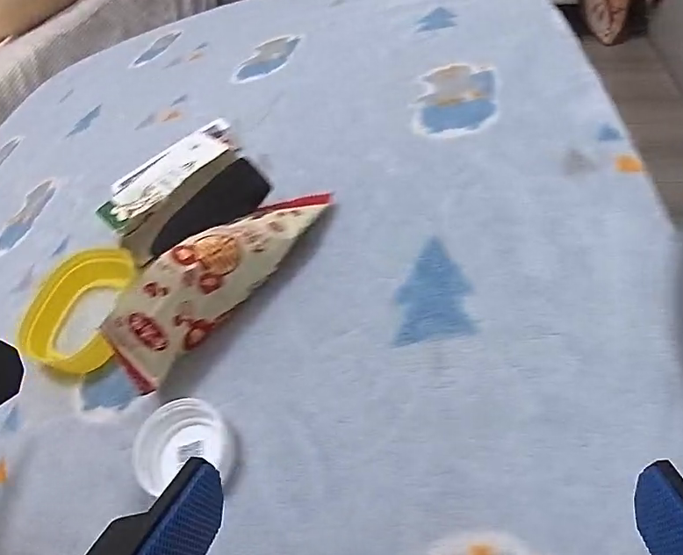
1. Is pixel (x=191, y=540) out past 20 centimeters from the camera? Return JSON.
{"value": false}
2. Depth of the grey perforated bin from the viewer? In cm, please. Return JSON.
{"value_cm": null}
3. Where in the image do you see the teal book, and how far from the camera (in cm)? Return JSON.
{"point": null, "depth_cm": null}
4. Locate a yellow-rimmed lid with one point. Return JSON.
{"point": [75, 313]}
